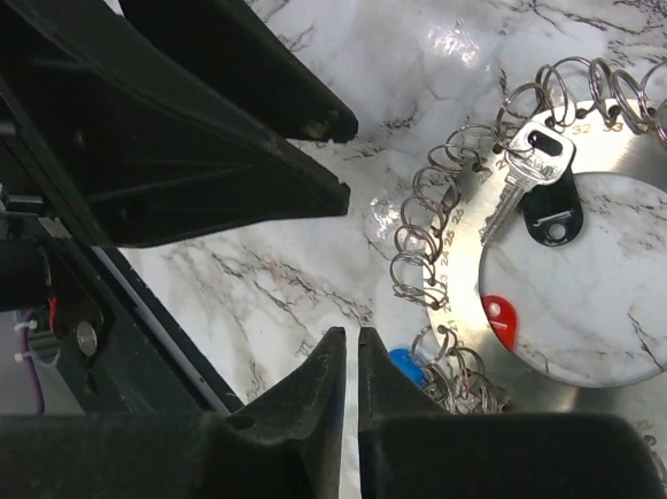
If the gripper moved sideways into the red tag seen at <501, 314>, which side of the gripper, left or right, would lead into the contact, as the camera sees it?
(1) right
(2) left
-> (1)
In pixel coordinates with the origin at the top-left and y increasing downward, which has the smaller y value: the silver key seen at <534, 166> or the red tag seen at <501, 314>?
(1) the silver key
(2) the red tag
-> (1)
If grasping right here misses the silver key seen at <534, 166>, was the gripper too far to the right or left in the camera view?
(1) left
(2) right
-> (1)
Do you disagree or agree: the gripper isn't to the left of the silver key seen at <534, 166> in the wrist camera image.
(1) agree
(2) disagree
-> (2)
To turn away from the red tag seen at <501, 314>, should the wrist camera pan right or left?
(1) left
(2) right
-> (1)
